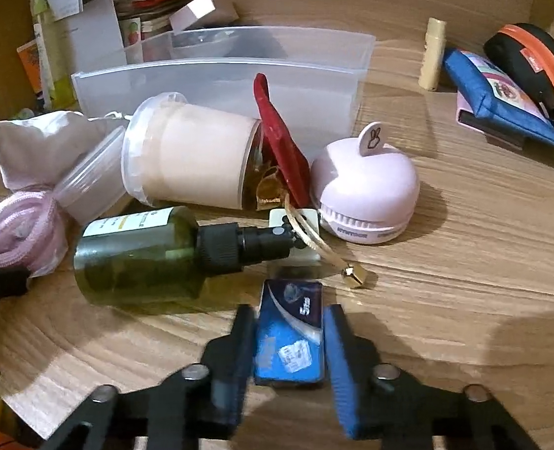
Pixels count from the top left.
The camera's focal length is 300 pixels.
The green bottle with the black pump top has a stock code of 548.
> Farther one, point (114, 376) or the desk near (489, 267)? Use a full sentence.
Ranking point (114, 376) and the desk near (489, 267) by depth, the farther comes out as the desk near (489, 267).
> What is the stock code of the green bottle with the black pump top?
Its stock code is 548.
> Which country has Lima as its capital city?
Lima is the capital of Peru.
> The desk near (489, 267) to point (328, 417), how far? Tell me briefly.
Straight-line distance, the desk near (489, 267) to point (328, 417): 12.2 cm.
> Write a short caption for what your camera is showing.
A gripper reaches for a small blue item on a cluttered wooden table.
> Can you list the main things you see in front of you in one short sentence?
I see a green bottle with a black pump top, a small blue box, a round pink container, a tub with a pale lid, a clear plastic bin and some cloth items on a wooden surface.
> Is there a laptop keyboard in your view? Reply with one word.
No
